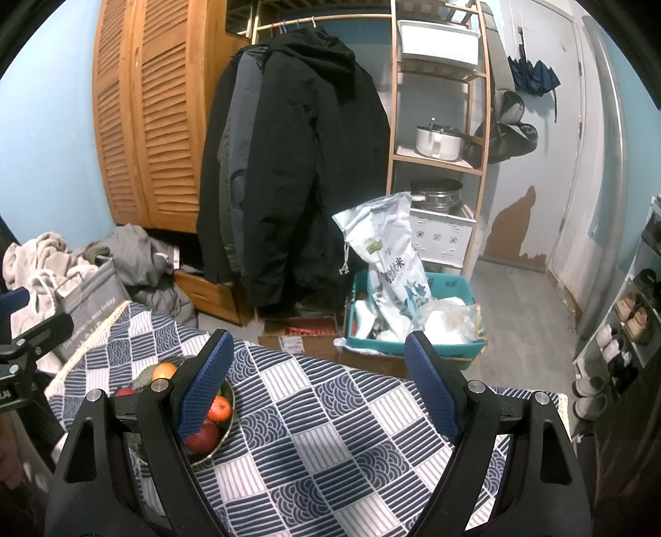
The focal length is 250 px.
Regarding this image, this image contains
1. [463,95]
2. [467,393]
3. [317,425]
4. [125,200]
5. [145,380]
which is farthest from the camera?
[125,200]

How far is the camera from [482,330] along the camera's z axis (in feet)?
1.629

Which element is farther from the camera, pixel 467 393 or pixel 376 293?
pixel 376 293

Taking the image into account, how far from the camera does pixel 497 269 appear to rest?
139.1cm

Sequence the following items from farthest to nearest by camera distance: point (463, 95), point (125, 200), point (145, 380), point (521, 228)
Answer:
point (521, 228), point (125, 200), point (463, 95), point (145, 380)

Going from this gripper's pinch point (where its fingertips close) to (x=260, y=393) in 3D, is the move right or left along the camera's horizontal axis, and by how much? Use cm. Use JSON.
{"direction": "left", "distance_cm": 10.8}

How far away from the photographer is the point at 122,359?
1.474 feet

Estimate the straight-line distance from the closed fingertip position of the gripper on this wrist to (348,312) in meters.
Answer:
0.549

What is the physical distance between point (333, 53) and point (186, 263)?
0.999m

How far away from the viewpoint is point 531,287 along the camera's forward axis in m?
1.213

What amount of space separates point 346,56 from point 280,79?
0.223m

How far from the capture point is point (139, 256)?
0.770 m

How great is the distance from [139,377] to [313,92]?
74.0cm

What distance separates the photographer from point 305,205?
1.984 ft

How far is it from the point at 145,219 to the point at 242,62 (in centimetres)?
73.4

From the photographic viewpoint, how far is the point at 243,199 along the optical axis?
0.579m

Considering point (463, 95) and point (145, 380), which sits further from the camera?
point (463, 95)

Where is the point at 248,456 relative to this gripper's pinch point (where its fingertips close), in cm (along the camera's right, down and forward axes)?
(-11.1, 25.6, 17.4)

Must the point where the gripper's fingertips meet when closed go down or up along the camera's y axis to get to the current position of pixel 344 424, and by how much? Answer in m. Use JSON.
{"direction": "down", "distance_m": 0.227}

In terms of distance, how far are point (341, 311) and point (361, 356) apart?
332 millimetres

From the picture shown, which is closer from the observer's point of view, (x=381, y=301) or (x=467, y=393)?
(x=467, y=393)

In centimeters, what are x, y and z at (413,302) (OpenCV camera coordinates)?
(23.2, 8.8, 60.0)

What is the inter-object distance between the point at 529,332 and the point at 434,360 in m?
1.358

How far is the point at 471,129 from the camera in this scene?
2.395 ft

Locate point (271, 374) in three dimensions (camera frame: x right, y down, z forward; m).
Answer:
(-0.090, 0.201, 0.442)

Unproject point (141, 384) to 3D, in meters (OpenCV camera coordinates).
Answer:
(-0.368, 0.243, 0.392)

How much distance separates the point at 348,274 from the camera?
0.691 m
